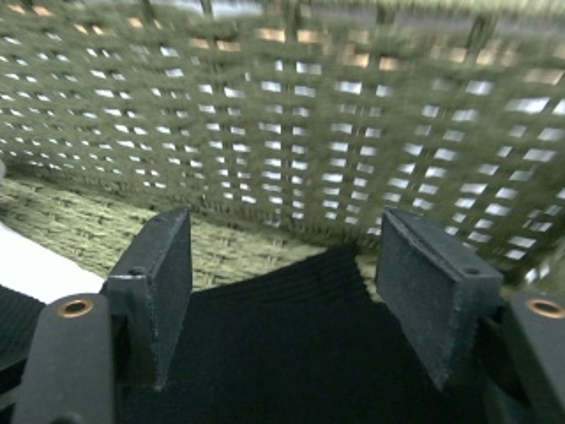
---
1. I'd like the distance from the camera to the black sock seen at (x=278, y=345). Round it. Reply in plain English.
Measured from the camera, the black sock seen at (x=278, y=345) is 16 centimetres away.
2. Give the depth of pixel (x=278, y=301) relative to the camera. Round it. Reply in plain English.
The camera sees pixel (x=278, y=301) at a depth of 17 centimetres.
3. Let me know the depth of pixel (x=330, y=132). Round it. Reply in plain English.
The distance from the camera to pixel (x=330, y=132) is 15 centimetres.
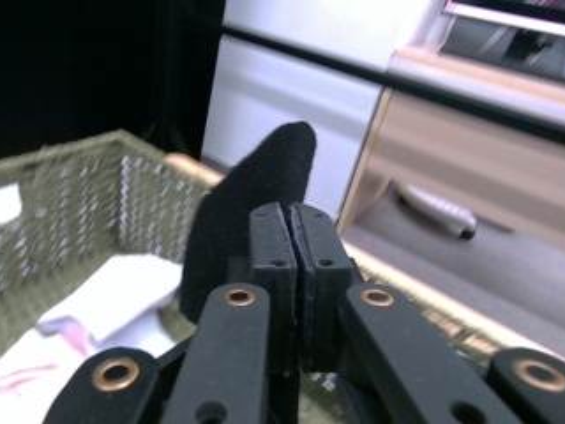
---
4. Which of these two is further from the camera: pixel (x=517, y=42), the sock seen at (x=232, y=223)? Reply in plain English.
Between pixel (x=517, y=42) and the sock seen at (x=232, y=223), the object deeper in the scene is pixel (x=517, y=42).
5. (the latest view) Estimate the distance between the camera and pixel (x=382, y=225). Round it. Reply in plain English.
Pixel (x=382, y=225) has a depth from the camera of 183 centimetres.
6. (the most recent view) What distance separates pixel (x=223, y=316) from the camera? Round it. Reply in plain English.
Pixel (x=223, y=316) lies at roughly 6 centimetres from the camera.
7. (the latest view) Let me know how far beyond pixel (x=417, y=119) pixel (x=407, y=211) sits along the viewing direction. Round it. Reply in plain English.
Behind pixel (x=417, y=119), at a greater camera distance, sits pixel (x=407, y=211), by 68 centimetres.
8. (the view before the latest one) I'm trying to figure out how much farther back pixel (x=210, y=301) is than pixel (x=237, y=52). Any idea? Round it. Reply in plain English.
The depth of pixel (x=210, y=301) exceeds that of pixel (x=237, y=52) by 4 centimetres.
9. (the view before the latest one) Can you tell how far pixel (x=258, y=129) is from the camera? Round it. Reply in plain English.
The depth at pixel (x=258, y=129) is 16 centimetres.
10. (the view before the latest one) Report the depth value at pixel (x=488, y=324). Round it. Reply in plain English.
Looking through the camera, pixel (x=488, y=324) is about 7 centimetres away.
